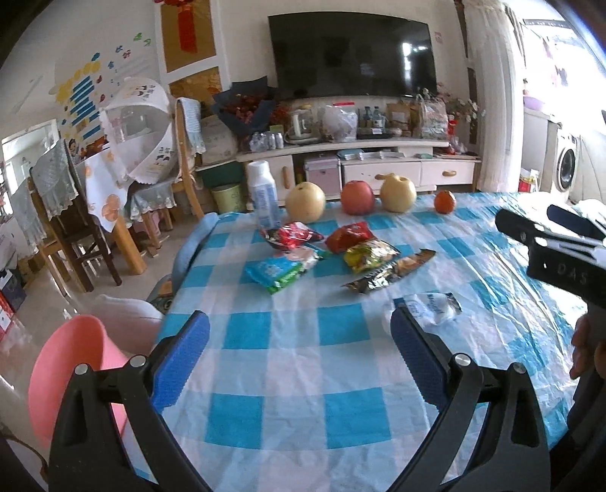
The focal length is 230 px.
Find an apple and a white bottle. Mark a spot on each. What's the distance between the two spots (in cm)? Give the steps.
Apple: pixel (356, 195), depth: about 44.5 cm
White bottle: pixel (261, 185), depth: about 41.4 cm
Difference in the image plane: about 18.3 cm
Depth difference = 44.5 - 41.4 = 3.1 cm
Total distance = sqrt(difference in the image plane^2 + depth difference^2) = sqrt(18.3^2 + 3.1^2) = 18.6 cm
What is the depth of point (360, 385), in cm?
18.7
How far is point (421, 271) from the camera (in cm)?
30.4
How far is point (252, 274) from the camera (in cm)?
32.3
